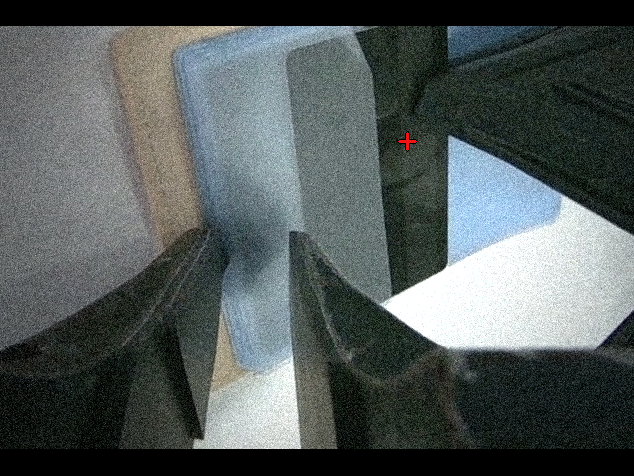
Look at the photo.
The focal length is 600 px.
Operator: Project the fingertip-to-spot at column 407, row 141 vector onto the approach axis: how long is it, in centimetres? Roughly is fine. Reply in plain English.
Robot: Ignoring sideways offset, the spot at column 407, row 141 is ahead of the fingertips along the approach axis by 4 cm.
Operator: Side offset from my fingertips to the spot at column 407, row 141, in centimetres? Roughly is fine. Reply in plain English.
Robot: The arm's lateral step to align the jaws with the spot at column 407, row 141 is 4 cm right.
